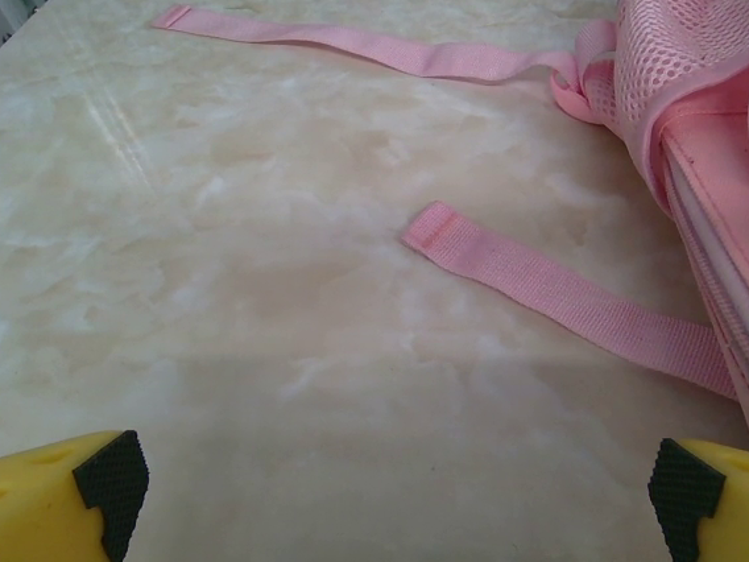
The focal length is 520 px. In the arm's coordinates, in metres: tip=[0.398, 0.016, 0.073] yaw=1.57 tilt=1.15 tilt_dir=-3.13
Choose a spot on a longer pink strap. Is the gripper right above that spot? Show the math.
Longer pink strap: pixel (364, 45)
Where the gripper would land: (400, 543)
Gap right in the picture ≈ -0.022 m
Gap up in the picture ≈ 0.259 m
Picture right, in the arm's axes = (cos(yaw), sin(yaw)) = (cos(1.57), sin(1.57)) = (0.001, 1.000)
Picture up, in the arm's axes = (-sin(yaw), cos(yaw)) = (-1.000, 0.001)
Move = gap right × picture right + gap up × picture up = -0.022 × (0.001, 1.000) + 0.259 × (-1.000, 0.001) = (-0.259, -0.022) m
Goal = tip + move = (0.398, 0.016) + (-0.259, -0.022) = (0.139, -0.006) m
Distance to move = √((-0.259)² + (-0.022)²) = 0.260 m
Lined up (within 0.02 m)? 0.260 ≥ 0.02, so no
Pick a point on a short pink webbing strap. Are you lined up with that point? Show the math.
Short pink webbing strap: pixel (561, 298)
Where the gripper would land: (400, 543)
Gap right in the picture ≈ 0.057 m
Gap up in the picture ≈ 0.079 m
Picture right, in the arm's axes = (cos(yaw), sin(yaw)) = (cos(1.57), sin(1.57)) = (0.001, 1.000)
Picture up, in the arm's axes = (-sin(yaw), cos(yaw)) = (-1.000, 0.001)
Move = gap right × picture right + gap up × picture up = 0.057 × (0.001, 1.000) + 0.079 × (-1.000, 0.001) = (-0.079, 0.057) m
Goal = tip + move = (0.398, 0.016) + (-0.079, 0.057) = (0.319, 0.073) m
Distance to move = √((-0.079)² + 0.057²) = 0.097 m
Lined up (within 0.02 m)? 0.097 ≥ 0.02, so no
